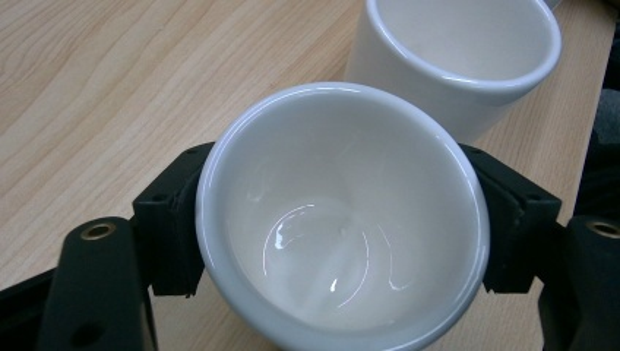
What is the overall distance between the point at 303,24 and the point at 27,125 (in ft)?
0.49

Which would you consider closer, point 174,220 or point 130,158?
point 174,220

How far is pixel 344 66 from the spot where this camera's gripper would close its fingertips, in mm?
93

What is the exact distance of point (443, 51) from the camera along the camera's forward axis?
0.13 meters

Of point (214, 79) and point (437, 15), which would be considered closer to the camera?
point (437, 15)

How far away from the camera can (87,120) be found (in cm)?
15.0

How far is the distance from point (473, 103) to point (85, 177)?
154mm

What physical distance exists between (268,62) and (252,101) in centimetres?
2.9

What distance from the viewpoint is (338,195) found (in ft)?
0.34

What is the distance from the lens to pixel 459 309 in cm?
6.9

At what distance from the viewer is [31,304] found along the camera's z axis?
64 millimetres

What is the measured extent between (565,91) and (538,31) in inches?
4.58

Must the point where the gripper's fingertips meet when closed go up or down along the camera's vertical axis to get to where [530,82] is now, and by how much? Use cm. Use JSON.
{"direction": "up", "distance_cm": 2.2}

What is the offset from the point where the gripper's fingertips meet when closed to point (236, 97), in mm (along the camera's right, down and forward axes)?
(-43, -36, 55)

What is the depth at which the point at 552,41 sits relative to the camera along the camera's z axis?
9.8 cm

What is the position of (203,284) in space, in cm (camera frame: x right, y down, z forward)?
(-4.1, 4.2, 12.3)

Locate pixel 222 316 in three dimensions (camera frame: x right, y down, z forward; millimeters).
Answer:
(-33, 53, 119)

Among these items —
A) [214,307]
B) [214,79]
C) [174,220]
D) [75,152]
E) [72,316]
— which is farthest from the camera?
[214,79]

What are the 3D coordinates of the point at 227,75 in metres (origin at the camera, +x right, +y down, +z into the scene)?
(-0.044, -0.053, 0.169)

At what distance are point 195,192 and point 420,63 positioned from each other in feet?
0.23

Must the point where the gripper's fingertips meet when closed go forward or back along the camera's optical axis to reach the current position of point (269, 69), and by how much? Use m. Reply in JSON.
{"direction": "forward", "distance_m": 0.065}

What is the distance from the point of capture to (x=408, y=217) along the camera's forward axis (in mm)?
94

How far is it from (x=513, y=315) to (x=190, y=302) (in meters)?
0.13

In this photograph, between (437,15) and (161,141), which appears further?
(161,141)

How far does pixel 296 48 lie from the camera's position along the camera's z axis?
0.596 ft

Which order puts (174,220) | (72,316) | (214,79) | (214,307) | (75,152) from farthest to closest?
1. (214,79)
2. (75,152)
3. (214,307)
4. (174,220)
5. (72,316)

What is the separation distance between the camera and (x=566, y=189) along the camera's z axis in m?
0.16
